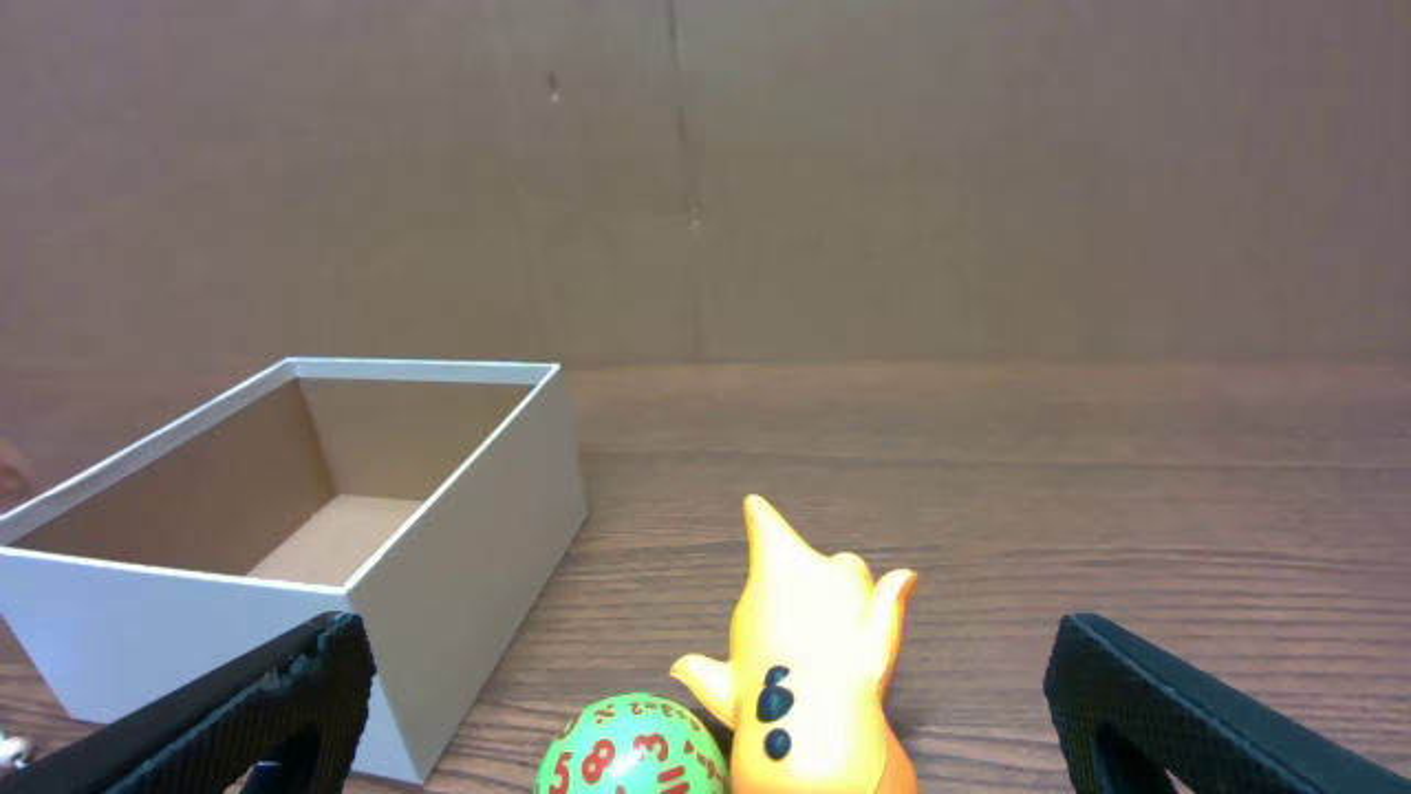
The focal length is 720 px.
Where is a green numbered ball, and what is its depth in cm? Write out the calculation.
Position in the image: (633, 746)
Endpoints: (552, 743), (713, 743)
Span in pixels = 713 − 552 = 161 px
Actual span ≈ 5.2 cm
Distance = focal length × actual span ÷ span in pixels = 720 × 5.2 ÷ 161 = 23.3 cm
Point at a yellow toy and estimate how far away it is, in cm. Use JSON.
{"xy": [796, 691], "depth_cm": 23.6}
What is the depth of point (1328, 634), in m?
0.318
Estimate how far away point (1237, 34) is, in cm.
47.9
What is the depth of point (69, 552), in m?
0.321
